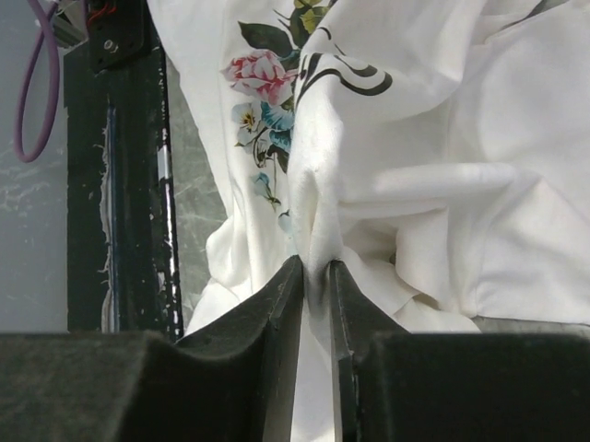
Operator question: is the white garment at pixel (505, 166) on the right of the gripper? Yep
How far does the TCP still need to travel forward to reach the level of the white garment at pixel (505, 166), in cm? Looks like 7 cm.
